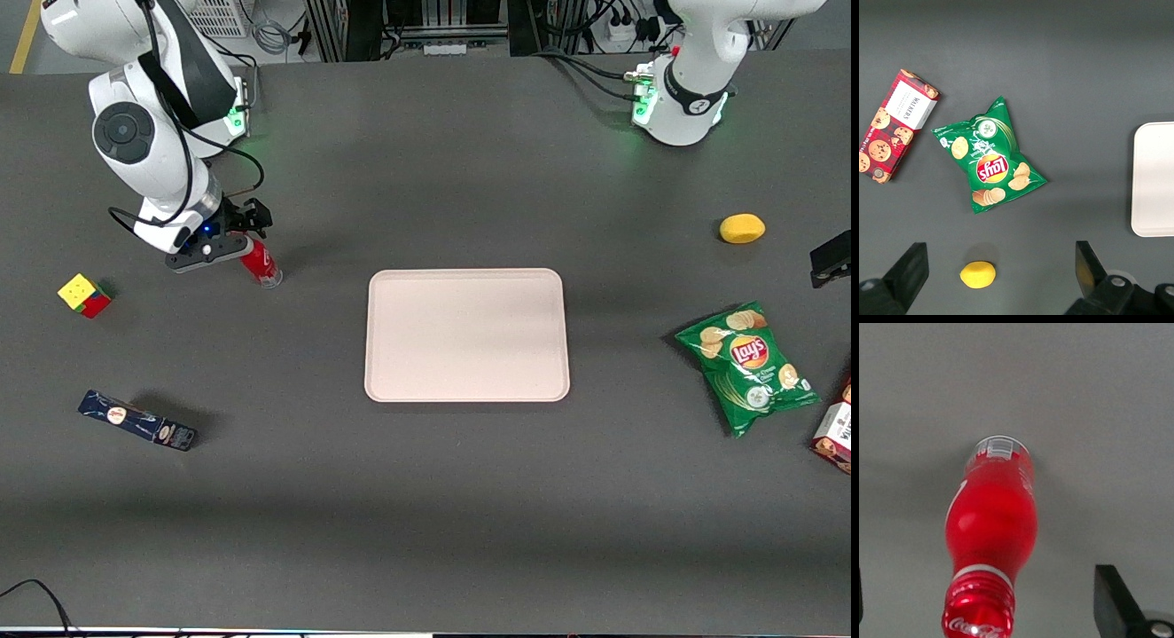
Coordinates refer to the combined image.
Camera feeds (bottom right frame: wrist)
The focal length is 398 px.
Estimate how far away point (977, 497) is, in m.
0.211
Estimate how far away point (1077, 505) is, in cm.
33.6
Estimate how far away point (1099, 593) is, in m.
0.129
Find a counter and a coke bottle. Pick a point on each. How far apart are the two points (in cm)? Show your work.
Counter: at (1158, 344), depth ≈ 30.0 cm
Coke bottle: at (989, 533), depth ≈ 19.3 cm
Gap across the image ≈ 17.2 cm
Depth gap = 30.0 - 19.3 = 10.7 cm
Distance = sqrt(gap across the image^2 + depth gap^2) = sqrt(17.2^2 + 10.7^2) = 20.3 cm
